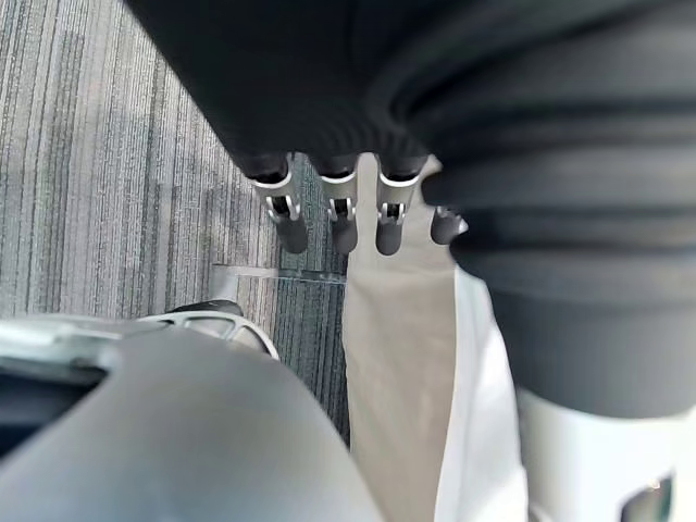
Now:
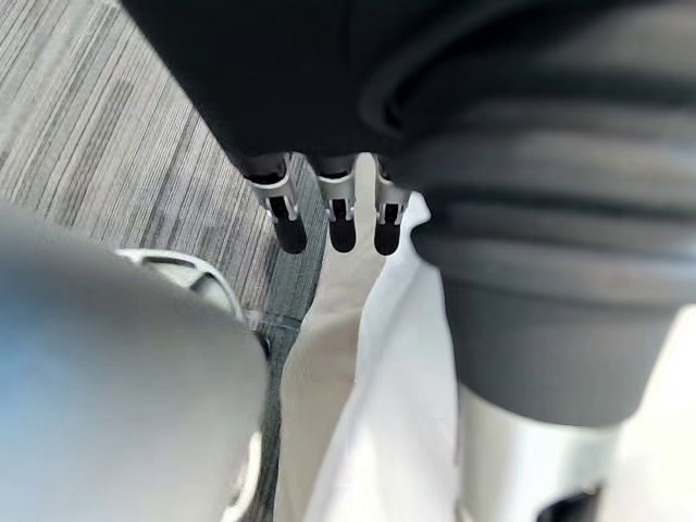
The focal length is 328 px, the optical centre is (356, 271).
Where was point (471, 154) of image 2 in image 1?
on the gripper
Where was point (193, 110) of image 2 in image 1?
[157, 55]
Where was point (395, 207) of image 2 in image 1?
on the gripper
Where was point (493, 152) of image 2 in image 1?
on the gripper
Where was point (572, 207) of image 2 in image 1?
on the gripper
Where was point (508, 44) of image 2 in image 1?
on the gripper
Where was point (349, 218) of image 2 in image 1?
on the gripper
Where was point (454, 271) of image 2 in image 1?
on the gripper
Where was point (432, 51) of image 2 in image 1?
on the gripper
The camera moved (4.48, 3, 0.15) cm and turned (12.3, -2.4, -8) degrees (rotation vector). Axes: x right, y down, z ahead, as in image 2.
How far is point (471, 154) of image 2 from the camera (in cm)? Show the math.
In image 1: it moves with the camera, so can't triangulate
Depth ~ 5.3 cm
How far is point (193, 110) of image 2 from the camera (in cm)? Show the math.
In image 1: (157, 55)
Lens distortion: small
Without the rotation = (157, 55) rotated by (-12.3, 2.4, 8) degrees = (219, 127)
Disparity in x = 219 - 193 = 26 px
Pixels from centre = 219 - 356 = -137 px
Depth = (focal length * move right - pixels from centre * move ahead) / disparity = (328 * 4.48 - (-137) * 0.15) / 26 = (1469.44 - (-20.55)) / 26 = 1489.99 / 26 = 57.3 cm
